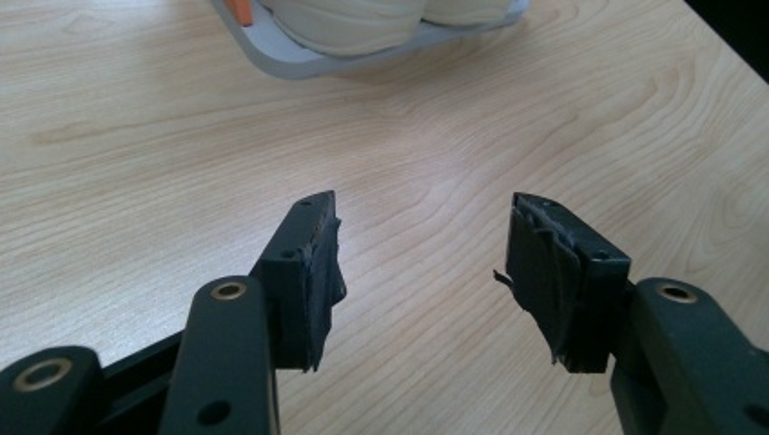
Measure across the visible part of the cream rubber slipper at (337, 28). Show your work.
Real size ≈ 7.4 cm
Opposite edges: (282, 28), (416, 28)
Apparent size = 416 - 282 = 134 px
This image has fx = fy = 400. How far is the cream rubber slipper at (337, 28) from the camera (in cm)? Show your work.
Distance from the camera = focal length × real size / apparent size = 400 × 7.4 / 134 = 22.1 cm
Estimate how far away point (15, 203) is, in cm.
14.6
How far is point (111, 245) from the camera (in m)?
0.150
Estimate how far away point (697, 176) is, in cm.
31.3
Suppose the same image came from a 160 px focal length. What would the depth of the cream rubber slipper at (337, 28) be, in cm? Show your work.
Distance from the camera = focal length × real size / apparent size = 160 × 7.4 / 134 = 8.8 cm
